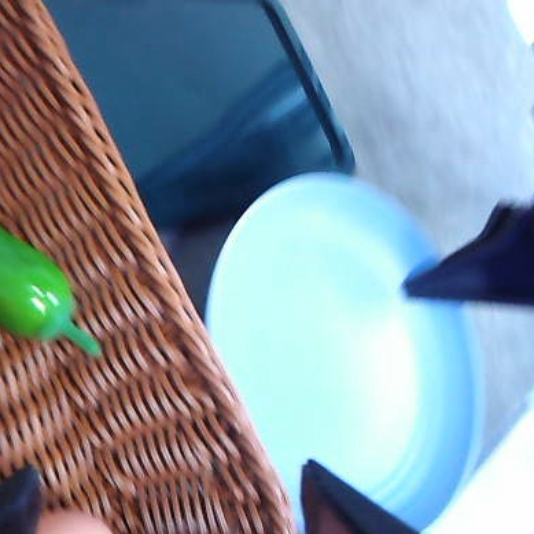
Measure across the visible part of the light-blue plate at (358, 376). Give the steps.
Actual size ≈ 21.9 cm
Edge pixels: (274, 187), (430, 522)
Size in the image = √((430 - 274)² + (522 - 187)²) = 370 px
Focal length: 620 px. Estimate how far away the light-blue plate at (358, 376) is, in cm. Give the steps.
Depth = focal length · actual size / size in the image = 620 · 21.9 / 370 = 36.7 cm
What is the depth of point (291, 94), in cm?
45.3
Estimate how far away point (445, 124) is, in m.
0.599
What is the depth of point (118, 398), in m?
0.257
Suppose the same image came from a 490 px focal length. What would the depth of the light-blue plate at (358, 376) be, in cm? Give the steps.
Depth = focal length · actual size / size in the image = 490 · 21.9 / 370 = 29.0 cm
